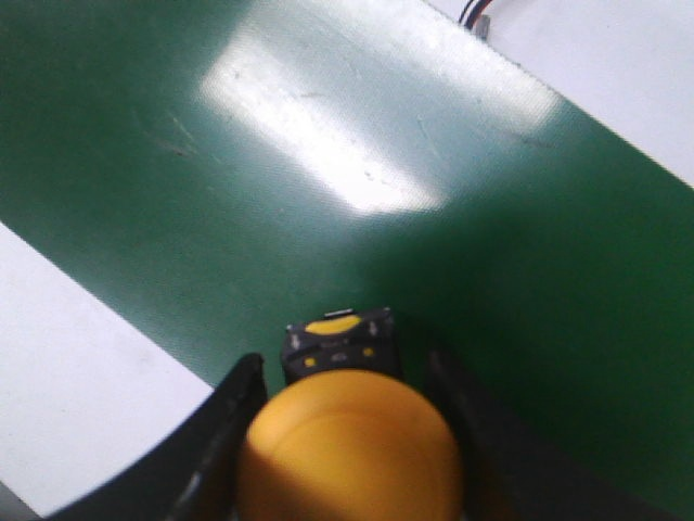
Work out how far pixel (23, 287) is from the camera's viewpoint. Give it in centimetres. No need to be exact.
Approximately 28 cm
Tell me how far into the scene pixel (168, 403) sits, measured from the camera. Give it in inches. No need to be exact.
Approximately 11 in
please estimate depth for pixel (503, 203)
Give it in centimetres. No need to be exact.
Approximately 18 cm
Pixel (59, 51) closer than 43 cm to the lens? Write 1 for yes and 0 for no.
1
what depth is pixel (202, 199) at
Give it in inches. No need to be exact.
Approximately 7 in
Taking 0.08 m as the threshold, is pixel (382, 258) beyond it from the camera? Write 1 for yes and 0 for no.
1
